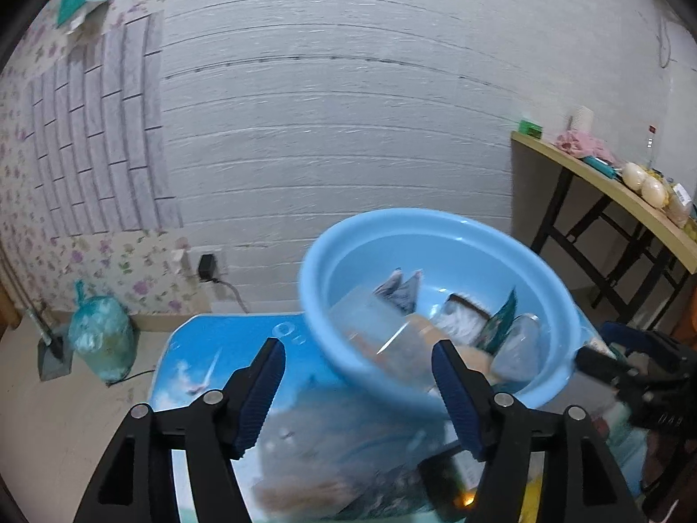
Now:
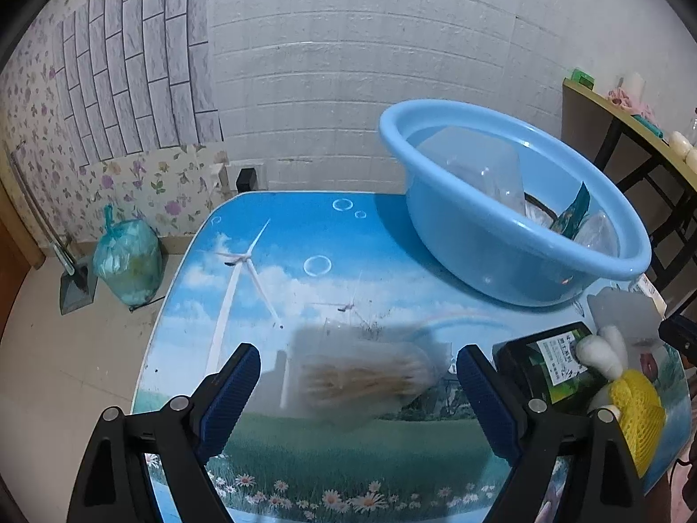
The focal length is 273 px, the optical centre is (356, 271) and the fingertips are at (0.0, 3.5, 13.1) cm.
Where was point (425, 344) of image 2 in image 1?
[352, 464]
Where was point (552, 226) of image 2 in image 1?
[481, 333]
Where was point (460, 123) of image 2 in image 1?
[391, 234]
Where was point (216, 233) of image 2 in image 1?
[177, 361]
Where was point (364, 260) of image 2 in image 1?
[303, 388]
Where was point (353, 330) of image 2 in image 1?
[294, 454]
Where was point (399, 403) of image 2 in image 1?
[333, 509]
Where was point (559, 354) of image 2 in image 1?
[474, 463]
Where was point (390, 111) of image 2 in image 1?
[311, 253]
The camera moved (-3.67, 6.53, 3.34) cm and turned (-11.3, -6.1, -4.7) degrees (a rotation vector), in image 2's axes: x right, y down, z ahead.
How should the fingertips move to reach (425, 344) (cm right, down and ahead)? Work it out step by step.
Match in image 1: (352, 464)
Lens distortion: too large to triangulate
Estimated depth ≈ 17.1 cm
Right of the camera ≈ 4.5 cm
Down from the camera ≈ 4.8 cm
Offset = (right, down, depth) − fingertips = (4.5, 4.8, 17.1) − (0.0, 3.5, 13.1) = (4.5, 1.3, 4.0) cm
Between the fingers? no
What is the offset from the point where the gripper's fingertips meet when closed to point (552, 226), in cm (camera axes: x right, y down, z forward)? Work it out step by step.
Match in image 1: (481, 333)
Lens distortion: too large to triangulate
Estimated depth ≈ 21.5 cm
Right of the camera ≈ 19.1 cm
Down from the camera ≈ -4.4 cm
Offset = (right, down, depth) − fingertips = (19.1, -4.4, 21.5) − (0.0, 3.5, 13.1) = (19.1, -7.9, 8.4) cm
Between the fingers? no
